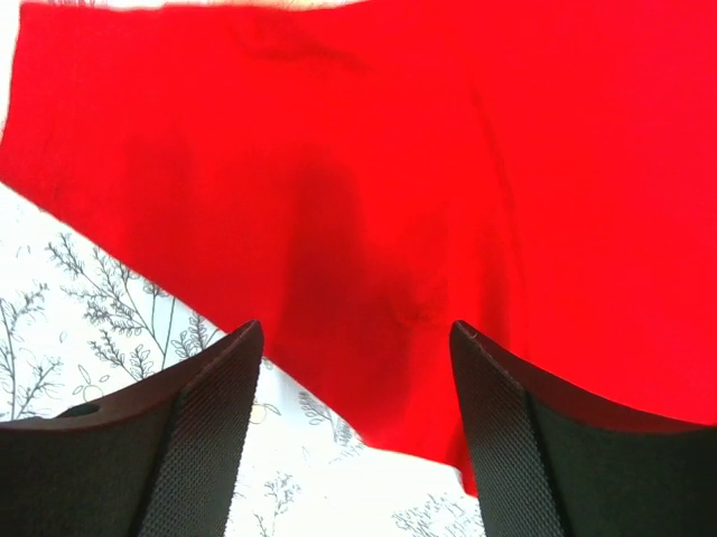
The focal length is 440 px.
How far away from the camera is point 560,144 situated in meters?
0.163

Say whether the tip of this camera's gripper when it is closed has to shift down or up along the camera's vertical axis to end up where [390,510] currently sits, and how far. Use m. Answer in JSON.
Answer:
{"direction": "down", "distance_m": 0.087}

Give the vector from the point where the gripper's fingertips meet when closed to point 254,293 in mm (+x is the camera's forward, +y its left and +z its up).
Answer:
(24, 39, 11)

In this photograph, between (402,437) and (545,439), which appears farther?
(402,437)

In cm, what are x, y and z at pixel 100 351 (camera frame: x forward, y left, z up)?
(18.0, 10.7, -3.2)

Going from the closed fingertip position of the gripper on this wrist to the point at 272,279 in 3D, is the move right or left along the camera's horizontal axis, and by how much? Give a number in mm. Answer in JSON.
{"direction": "left", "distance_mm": 32}

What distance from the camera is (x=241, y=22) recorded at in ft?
0.501

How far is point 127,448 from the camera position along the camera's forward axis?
6.4 centimetres

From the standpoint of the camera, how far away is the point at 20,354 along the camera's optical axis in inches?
7.09

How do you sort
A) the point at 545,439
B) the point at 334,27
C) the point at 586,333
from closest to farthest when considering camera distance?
the point at 545,439
the point at 334,27
the point at 586,333

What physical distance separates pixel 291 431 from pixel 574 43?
186 mm

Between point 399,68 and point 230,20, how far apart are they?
62 mm

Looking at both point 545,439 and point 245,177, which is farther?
point 245,177

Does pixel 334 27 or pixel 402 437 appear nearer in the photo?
pixel 334 27

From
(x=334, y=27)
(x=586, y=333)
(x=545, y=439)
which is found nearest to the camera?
(x=545, y=439)

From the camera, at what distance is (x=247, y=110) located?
0.518 feet

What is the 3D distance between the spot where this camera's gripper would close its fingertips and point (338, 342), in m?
0.029

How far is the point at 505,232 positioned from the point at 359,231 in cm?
5.6

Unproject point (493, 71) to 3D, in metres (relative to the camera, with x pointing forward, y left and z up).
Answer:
(0.158, -0.049, 0.073)

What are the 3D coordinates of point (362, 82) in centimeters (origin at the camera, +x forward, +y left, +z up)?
(15.7, -0.1, 6.8)

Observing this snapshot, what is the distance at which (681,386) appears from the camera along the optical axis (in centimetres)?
18.4

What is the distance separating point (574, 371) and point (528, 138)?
0.319 feet

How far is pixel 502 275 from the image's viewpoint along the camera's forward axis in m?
0.173

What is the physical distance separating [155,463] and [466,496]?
162 millimetres

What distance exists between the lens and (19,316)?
0.177 meters

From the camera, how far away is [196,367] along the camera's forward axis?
10.1 cm

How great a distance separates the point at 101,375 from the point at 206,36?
140 mm
